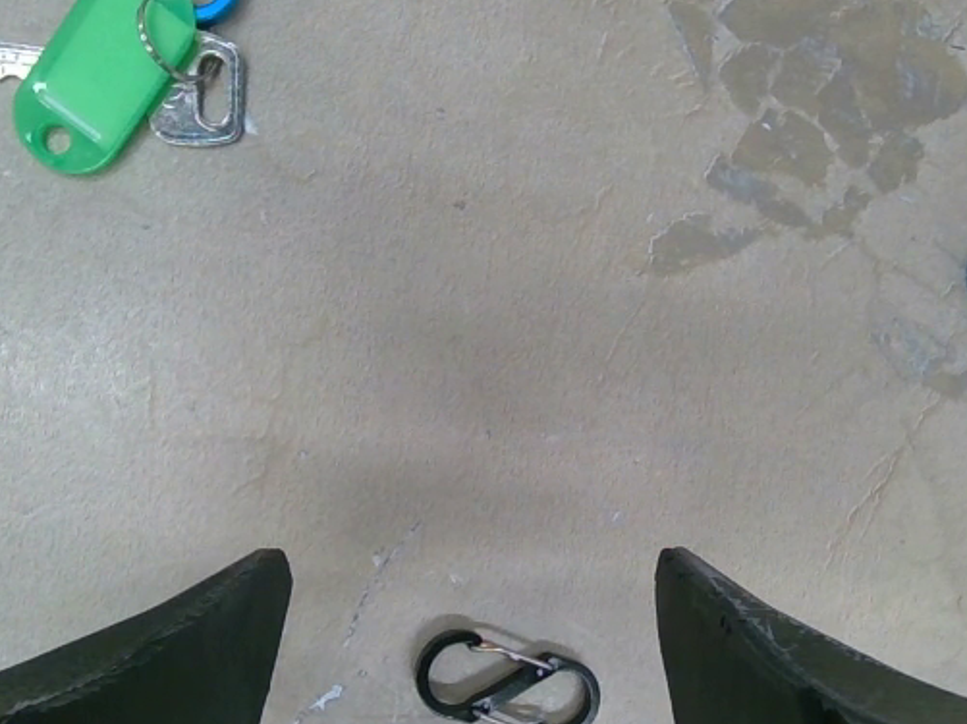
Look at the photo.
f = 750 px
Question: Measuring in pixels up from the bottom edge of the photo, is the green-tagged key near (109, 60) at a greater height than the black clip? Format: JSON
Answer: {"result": "yes"}

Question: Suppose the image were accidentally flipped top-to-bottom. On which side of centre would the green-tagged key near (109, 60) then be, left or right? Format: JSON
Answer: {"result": "left"}

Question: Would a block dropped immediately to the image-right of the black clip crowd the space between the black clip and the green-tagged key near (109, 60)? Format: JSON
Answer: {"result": "no"}

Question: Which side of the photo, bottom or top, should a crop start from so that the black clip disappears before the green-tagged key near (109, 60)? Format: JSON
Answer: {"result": "bottom"}

